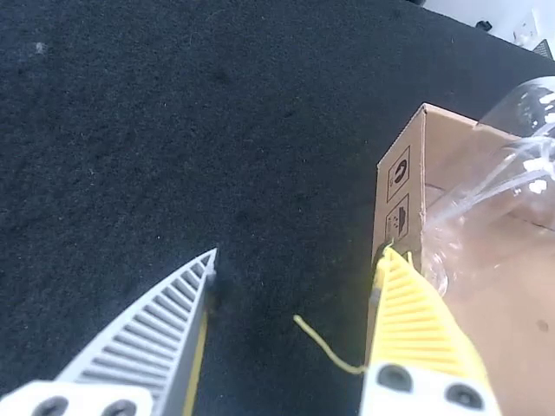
Prompt: What is the Euclidean distance between the spot at pixel 307,263 and the spot at pixel 20,336?
Options: 5.0 inches | 3.2 inches
Response: 5.0 inches

Prompt: From where the camera stands, is the spot at pixel 307,263 or the spot at pixel 20,336 closer?
Options: the spot at pixel 20,336 | the spot at pixel 307,263
Response: the spot at pixel 20,336

Prompt: How far is the spot at pixel 262,155 from where the picture was taken?
Options: 15.3 inches | 9.0 inches | 5.3 inches
Response: 9.0 inches

Prompt: What's the z-distance of the spot at pixel 512,326 from the camera?
Options: 8.4 inches | 5.1 inches
Response: 8.4 inches

Prompt: What's the distance from my viewpoint to the spot at pixel 120,67?
Options: 3.9 inches | 9.3 inches | 2.5 inches | 6.0 inches
Response: 9.3 inches

Prompt: Is the spot at pixel 276,33 more than 8 inches from where the picture was taken?
Options: No | Yes
Response: Yes

